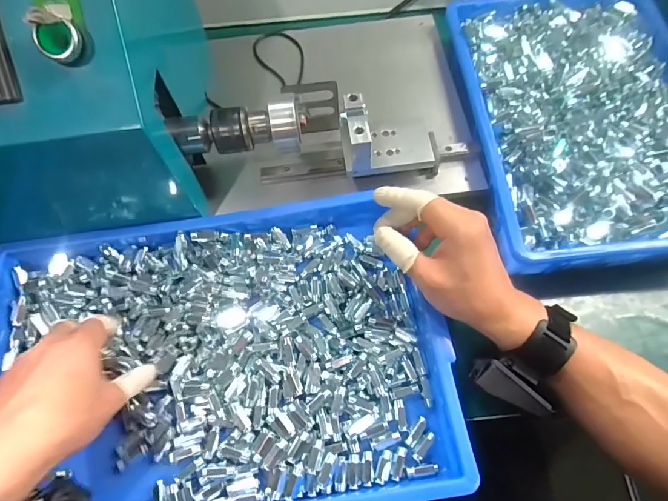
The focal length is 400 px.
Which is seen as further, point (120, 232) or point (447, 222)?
point (120, 232)

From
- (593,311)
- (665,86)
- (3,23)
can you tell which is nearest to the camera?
(3,23)

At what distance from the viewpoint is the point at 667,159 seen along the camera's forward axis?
408 millimetres

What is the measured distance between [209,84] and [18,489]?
45.5 centimetres

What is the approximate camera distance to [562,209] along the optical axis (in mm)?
416

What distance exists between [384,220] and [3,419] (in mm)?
317

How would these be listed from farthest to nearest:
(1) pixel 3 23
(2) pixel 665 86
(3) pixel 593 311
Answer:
1. (2) pixel 665 86
2. (3) pixel 593 311
3. (1) pixel 3 23

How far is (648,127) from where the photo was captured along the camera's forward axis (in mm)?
425

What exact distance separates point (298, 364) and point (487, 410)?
0.183 meters

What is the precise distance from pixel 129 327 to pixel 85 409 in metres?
0.120

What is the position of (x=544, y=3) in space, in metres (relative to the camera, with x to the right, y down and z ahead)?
(0.258, -0.297, 0.513)

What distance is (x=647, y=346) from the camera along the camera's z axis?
0.377 meters

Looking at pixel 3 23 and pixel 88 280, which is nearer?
pixel 3 23

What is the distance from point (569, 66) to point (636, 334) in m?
0.293

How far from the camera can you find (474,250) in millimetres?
314

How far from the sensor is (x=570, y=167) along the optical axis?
415 millimetres

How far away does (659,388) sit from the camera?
0.301m

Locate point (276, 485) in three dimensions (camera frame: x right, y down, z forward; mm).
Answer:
(-48, 198, 321)

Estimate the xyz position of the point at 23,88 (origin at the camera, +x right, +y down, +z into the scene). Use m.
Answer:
(-0.224, -0.114, 0.311)

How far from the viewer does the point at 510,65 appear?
1.526 ft

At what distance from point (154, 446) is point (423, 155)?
1.245ft

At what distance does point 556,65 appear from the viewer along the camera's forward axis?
17.45 inches

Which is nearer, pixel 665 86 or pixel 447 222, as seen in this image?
pixel 447 222
